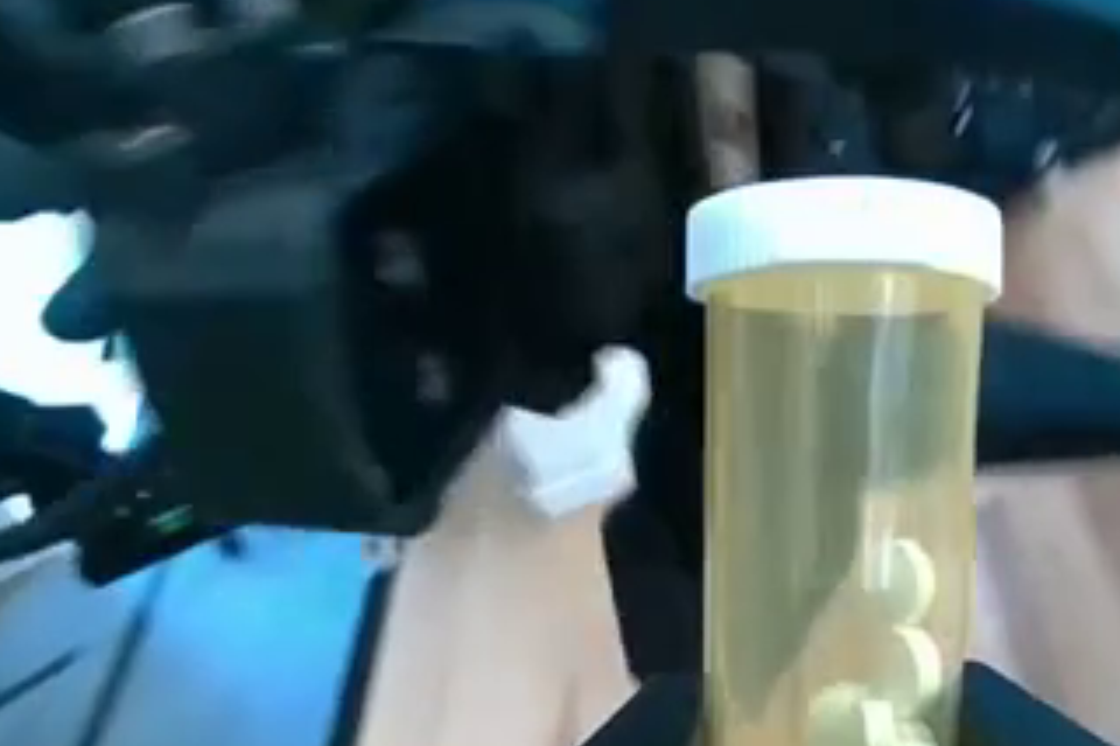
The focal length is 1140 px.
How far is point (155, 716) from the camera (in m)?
2.224
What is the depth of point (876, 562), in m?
0.092
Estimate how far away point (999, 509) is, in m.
0.483
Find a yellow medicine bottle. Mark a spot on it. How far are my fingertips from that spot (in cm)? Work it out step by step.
Where the fingertips would meet: pixel (828, 712), depth ≈ 10.9 cm
Yellow medicine bottle: pixel (841, 260), depth ≈ 9.0 cm
Ahead = object depth - fingertip depth = 9.0 - 10.9 = -1.9 cm
Right of the fingertips ≈ -0.1 cm
Down from the fingertips ≈ -3.9 cm
Distance = √(ahead² + right² + down²) = √((-1.9)² + (-0.1)² + (-3.9)²) = 4.3 cm
